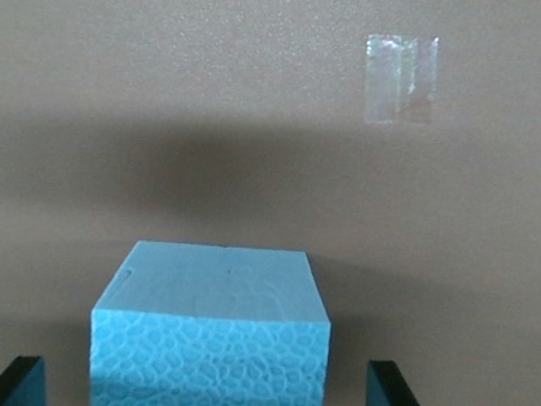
In the gripper's own frame, what is the left/right and up/down move toward the blue block? Reply in plain English.
The offset is 0.002 m right and 0.017 m up.
What is the distance between the camera and the blue block? Reply in plain English.
Its depth is about 0.141 m.
